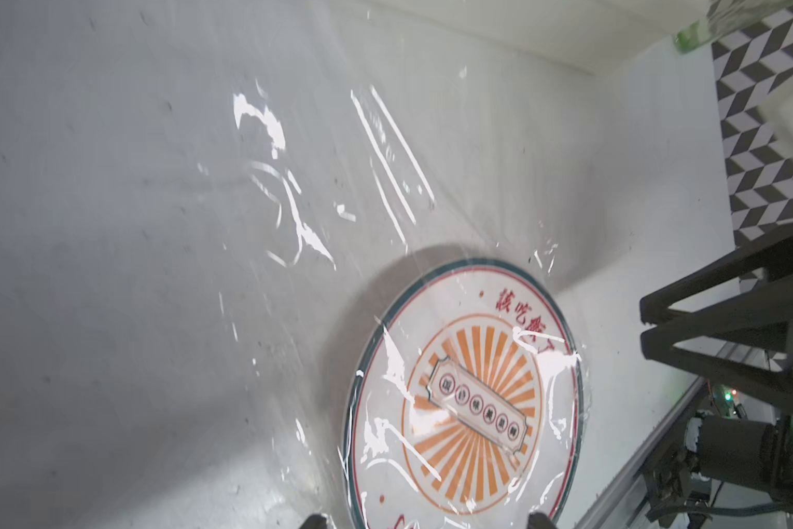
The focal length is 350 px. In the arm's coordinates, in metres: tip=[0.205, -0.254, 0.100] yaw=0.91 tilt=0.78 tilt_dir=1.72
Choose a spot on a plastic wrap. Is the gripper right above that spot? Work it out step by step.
Plastic wrap: at (291, 218)
Going straight down, the gripper lands at: (294, 438)
Gap right in the image ≈ -0.004 m
Gap up in the image ≈ 0.098 m
Image right, in the arm's axes = (cos(yaw), sin(yaw)) = (cos(0.91), sin(0.91)) = (0.614, 0.790)
Image up, in the arm's axes = (-sin(yaw), cos(yaw)) = (-0.790, 0.614)
Move = gap right × image right + gap up × image up = -0.004 × (0.614, 0.790) + 0.098 × (-0.790, 0.614) = (-0.080, 0.057) m
Target = tip + move = (0.205, -0.254) + (-0.080, 0.057) = (0.125, -0.197) m
Length of the move = √((-0.080)² + 0.057²) = 0.098 m
Lined up (within 0.02 m)? 0.098 ≥ 0.02, so no
